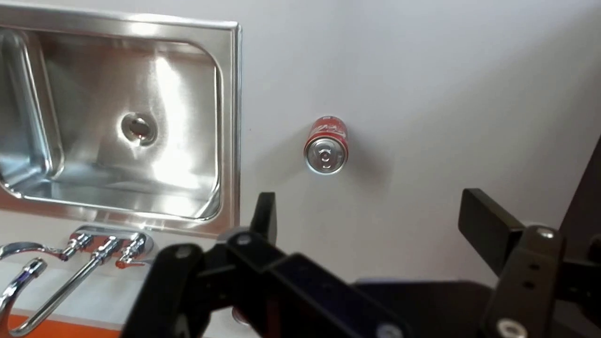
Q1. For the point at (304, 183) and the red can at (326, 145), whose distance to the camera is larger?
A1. The point at (304, 183).

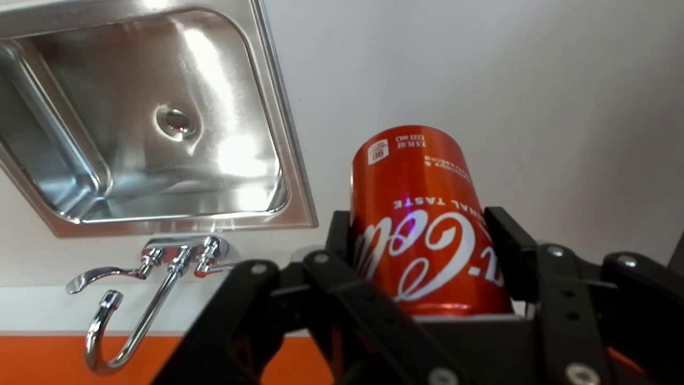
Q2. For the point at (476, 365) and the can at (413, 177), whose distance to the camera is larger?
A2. The can at (413, 177).

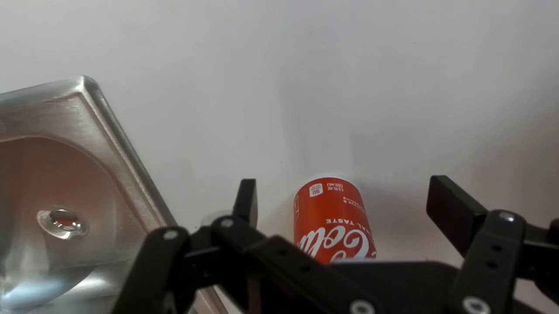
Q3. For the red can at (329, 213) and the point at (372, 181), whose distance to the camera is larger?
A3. The point at (372, 181).

